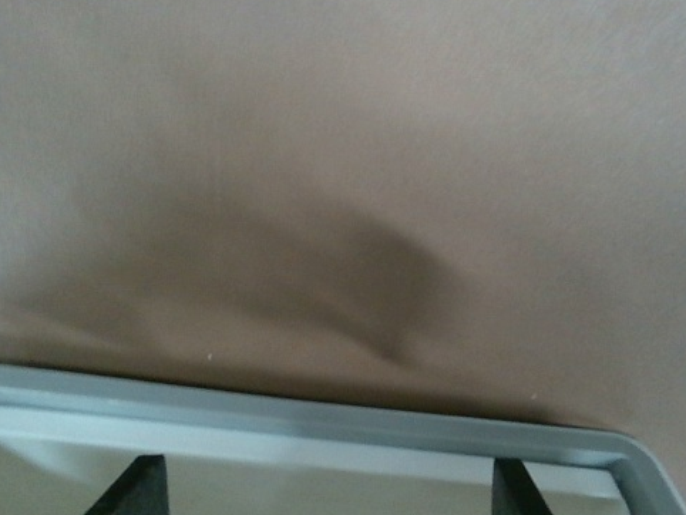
the spot at <476, 228> further than 400 millimeters from cam
Write 1 for yes and 0 for no. 0
The spot at <624, 118> or the spot at <249, 403>, which one's closer? Closer: the spot at <624, 118>
How far off is the spot at <246, 43> from whoever took this picture? The spot at <246, 43> sits about 150 millimeters away.
